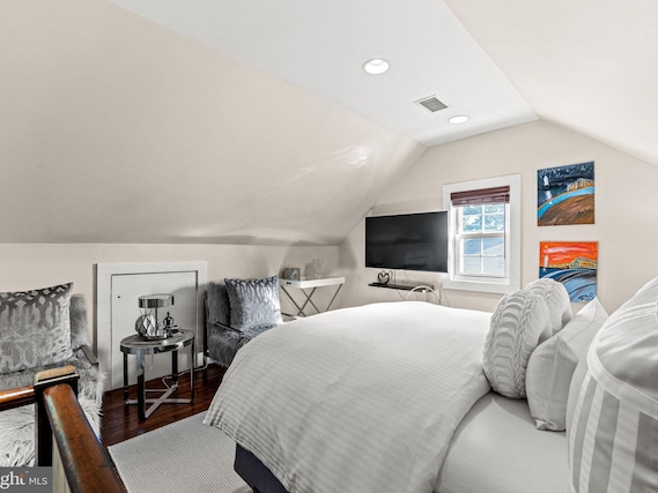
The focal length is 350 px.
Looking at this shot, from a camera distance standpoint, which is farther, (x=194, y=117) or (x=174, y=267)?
(x=174, y=267)

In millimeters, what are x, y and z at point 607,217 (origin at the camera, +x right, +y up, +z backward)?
(2286, 237, -2814)

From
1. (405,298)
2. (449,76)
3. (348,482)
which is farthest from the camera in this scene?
(405,298)

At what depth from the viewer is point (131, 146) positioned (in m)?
2.49

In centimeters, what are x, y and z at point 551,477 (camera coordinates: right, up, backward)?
(56, -58, -87)

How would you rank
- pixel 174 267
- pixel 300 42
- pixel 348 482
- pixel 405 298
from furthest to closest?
pixel 405 298
pixel 174 267
pixel 300 42
pixel 348 482

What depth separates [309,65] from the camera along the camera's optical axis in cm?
227

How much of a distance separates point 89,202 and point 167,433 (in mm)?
1792

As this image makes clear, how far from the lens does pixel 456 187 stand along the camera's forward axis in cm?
376

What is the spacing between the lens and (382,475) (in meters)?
1.08

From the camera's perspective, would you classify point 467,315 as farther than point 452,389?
Yes

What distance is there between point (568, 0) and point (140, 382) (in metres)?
3.25

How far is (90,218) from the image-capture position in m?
2.90

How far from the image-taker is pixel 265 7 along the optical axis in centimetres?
172

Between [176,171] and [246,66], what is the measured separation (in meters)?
1.04

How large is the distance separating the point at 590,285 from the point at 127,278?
13.2 feet

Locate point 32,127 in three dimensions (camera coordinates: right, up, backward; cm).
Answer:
(-173, 70, -214)

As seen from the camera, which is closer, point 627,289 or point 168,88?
point 168,88

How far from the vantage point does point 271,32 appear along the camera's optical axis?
1.93 meters

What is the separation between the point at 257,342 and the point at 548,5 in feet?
6.32

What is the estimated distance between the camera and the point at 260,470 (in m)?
1.62

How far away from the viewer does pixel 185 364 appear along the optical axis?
3.64m

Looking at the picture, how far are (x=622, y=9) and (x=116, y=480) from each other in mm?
1787
